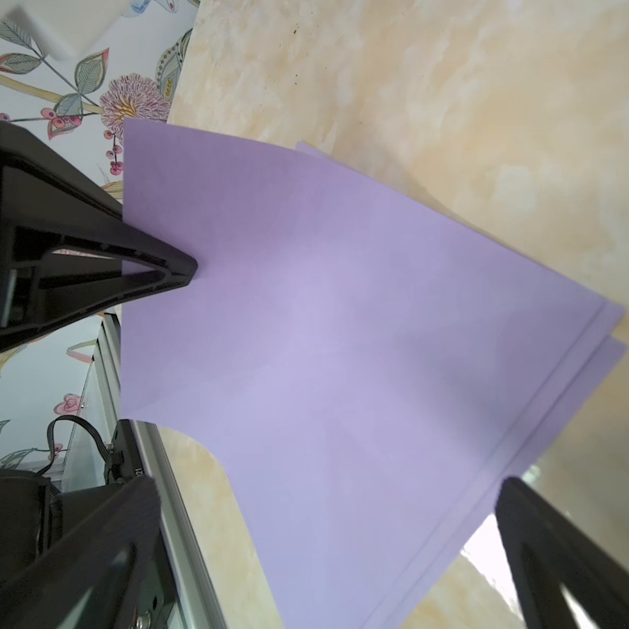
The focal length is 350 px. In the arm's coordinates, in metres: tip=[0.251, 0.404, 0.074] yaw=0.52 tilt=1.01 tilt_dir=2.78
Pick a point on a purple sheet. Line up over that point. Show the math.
Purple sheet: pixel (376, 361)
Spot straight below the gripper: (330, 504)
Gap right in the picture: about -0.028 m (measured parallel to the ground, though from here the point appears right of the landing spot)
Gap up in the picture: about 0.042 m
Picture right, in the arm's axes = (cos(yaw), sin(yaw)) = (cos(0.52), sin(0.52)) = (0.868, 0.497)
Picture up, in the arm's axes = (-sin(yaw), cos(yaw)) = (-0.497, 0.868)
Move = gap right * picture right + gap up * picture up = -0.028 * (0.868, 0.497) + 0.042 * (-0.497, 0.868) = (-0.045, 0.023) m
Target = tip + move = (0.251, 0.404) + (-0.045, 0.023) = (0.206, 0.427) m
Distance to move = sqrt((-0.045)^2 + 0.023^2) = 0.051 m
Lined up before moving (within 0.02 m)? 0.051 >= 0.02, so no
